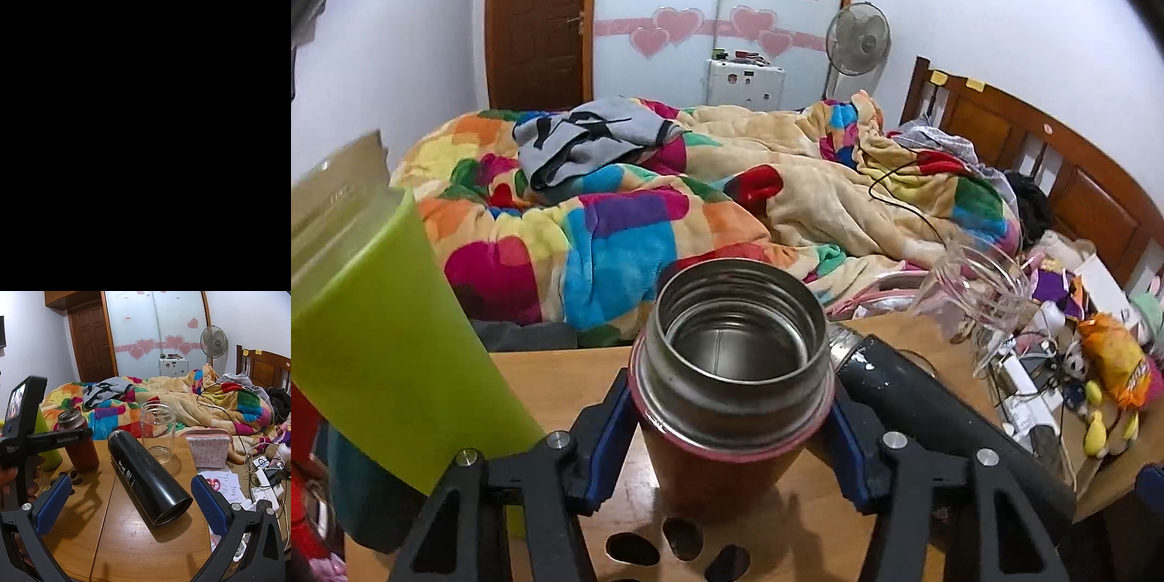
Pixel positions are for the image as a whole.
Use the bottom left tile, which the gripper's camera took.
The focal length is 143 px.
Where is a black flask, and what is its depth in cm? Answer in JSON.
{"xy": [147, 477], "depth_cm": 19.0}
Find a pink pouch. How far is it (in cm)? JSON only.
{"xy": [209, 447], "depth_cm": 43.2}
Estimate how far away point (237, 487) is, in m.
0.369
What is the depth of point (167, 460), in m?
0.294
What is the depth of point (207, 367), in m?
0.775
